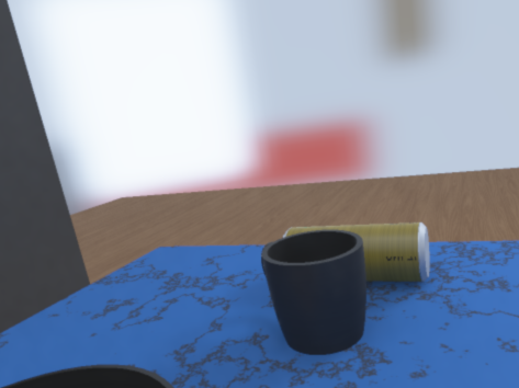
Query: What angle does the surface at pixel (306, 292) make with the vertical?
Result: 2°
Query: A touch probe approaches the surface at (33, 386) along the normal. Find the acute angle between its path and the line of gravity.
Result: 87°
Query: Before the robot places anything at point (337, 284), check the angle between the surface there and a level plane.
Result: 88°
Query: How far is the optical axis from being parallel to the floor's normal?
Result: 79°
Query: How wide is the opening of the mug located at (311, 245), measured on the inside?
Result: 65 mm
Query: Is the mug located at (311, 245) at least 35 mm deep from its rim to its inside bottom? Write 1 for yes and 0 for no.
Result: 1
